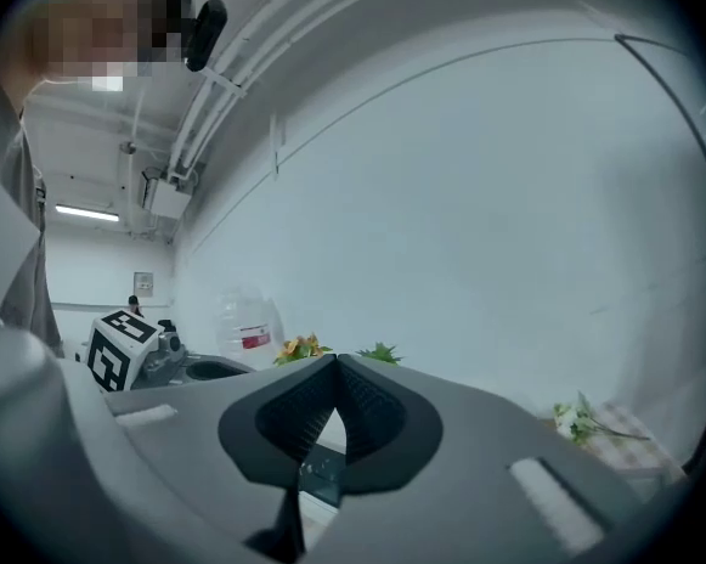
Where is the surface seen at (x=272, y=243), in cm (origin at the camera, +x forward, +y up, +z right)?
(98.2, 21.7, -46.1)

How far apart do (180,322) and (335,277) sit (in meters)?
3.62

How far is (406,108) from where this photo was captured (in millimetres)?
567

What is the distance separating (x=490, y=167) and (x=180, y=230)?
4443 millimetres

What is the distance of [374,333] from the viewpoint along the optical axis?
658 millimetres

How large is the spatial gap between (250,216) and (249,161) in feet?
1.96

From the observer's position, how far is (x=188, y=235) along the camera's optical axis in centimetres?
219.4

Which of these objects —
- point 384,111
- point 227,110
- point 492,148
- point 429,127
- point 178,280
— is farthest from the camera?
point 178,280

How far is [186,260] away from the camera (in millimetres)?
2193

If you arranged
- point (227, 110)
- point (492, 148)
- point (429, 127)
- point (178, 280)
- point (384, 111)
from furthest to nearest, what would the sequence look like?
point (178, 280)
point (227, 110)
point (384, 111)
point (429, 127)
point (492, 148)

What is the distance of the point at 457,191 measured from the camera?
1.656ft

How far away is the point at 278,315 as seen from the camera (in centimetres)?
93.9

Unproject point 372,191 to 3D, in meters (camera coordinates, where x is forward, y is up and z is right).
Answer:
(0.662, 0.349, 0.079)

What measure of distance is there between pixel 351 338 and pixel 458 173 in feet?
2.29

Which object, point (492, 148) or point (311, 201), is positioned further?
point (311, 201)

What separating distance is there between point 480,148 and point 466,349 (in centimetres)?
63.6

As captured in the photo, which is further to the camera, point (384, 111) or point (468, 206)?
point (384, 111)

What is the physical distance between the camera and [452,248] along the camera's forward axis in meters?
0.52

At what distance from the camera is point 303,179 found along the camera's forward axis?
86.5cm

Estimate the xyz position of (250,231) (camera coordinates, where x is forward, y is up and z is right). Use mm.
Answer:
(1127, 342, -703)

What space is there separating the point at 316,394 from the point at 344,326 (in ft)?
2.12

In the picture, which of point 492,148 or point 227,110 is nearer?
point 492,148

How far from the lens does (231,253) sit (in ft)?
4.20
